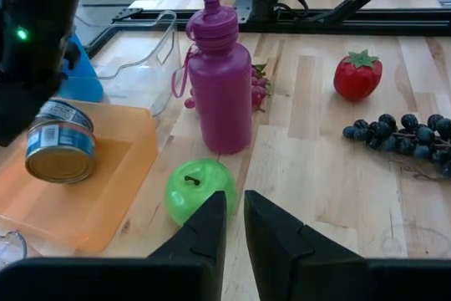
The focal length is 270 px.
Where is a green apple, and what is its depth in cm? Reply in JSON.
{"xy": [202, 176], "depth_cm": 28.2}
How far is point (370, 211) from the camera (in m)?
0.304
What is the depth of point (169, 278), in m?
0.035
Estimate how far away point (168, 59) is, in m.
0.442
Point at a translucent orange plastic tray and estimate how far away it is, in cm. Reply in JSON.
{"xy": [72, 213], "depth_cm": 35.0}
